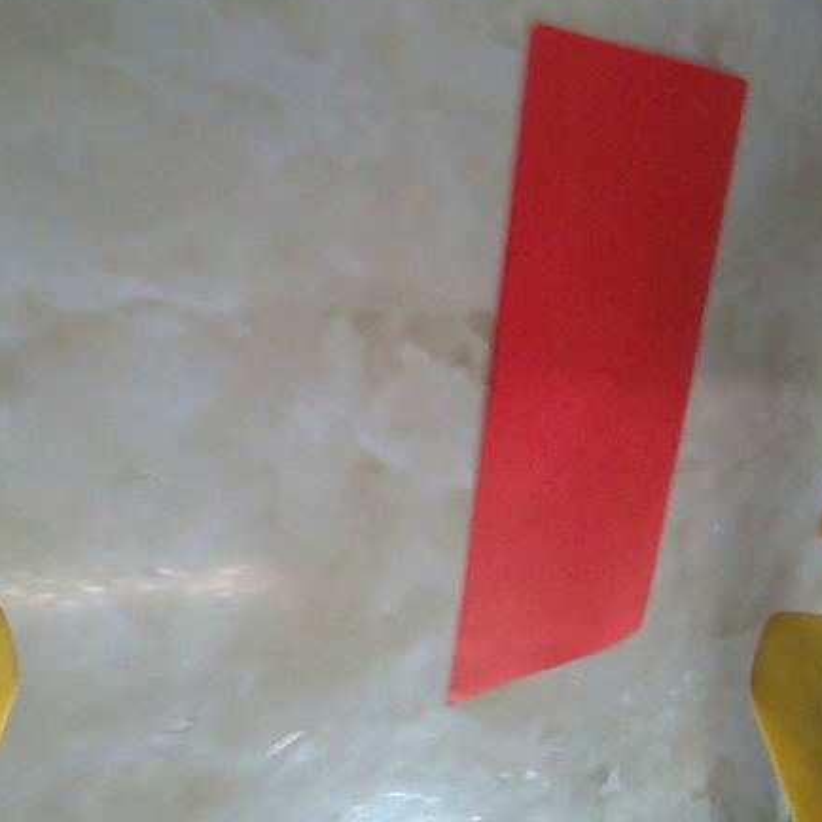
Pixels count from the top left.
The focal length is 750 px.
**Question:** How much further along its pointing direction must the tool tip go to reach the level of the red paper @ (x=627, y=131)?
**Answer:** The red paper @ (x=627, y=131): 15.0 cm.

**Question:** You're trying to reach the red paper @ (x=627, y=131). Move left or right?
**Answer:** Easy: right.

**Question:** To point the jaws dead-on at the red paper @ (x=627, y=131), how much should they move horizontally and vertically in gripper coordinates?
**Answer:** Move 6.9 cm to the right and 4.1 cm up.

